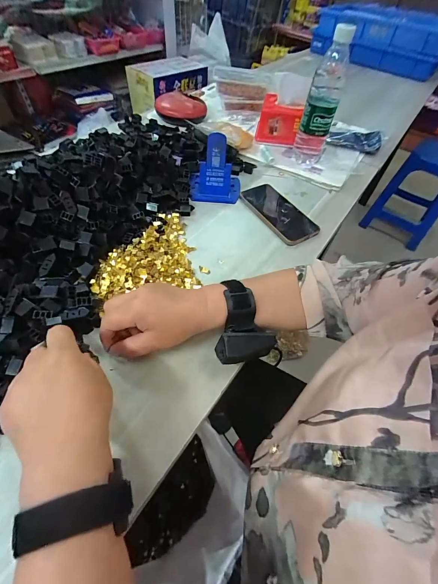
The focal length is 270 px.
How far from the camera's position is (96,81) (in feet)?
5.527

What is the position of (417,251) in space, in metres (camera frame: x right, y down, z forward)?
(1.150, -0.234, 1.577)

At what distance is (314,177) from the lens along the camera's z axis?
1.938 feet

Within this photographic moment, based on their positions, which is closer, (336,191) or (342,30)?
(342,30)

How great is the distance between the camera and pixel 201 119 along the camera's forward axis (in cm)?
66.8

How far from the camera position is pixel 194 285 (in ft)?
1.315

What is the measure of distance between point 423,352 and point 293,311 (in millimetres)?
143

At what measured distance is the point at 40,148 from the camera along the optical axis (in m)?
1.644

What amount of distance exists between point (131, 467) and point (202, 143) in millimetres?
584

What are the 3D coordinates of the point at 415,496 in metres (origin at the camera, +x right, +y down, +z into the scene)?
(0.131, 0.136, 0.181)

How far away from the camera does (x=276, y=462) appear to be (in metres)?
0.276

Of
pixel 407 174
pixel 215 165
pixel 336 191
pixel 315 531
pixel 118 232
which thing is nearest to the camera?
pixel 315 531

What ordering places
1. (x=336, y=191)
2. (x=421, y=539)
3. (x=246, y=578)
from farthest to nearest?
1. (x=336, y=191)
2. (x=246, y=578)
3. (x=421, y=539)

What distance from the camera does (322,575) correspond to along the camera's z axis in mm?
175

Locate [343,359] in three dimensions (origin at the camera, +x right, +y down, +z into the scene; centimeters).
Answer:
(13.0, 7.1, 28.5)

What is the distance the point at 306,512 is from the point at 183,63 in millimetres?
2129

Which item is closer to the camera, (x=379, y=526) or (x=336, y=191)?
(x=379, y=526)

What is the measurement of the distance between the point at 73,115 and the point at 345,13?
1564mm

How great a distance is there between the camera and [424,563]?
145 millimetres

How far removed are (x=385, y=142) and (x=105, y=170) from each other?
0.616 m

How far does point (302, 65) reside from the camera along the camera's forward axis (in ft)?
3.527

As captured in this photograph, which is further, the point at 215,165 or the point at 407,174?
the point at 407,174

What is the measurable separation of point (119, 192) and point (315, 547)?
475 millimetres
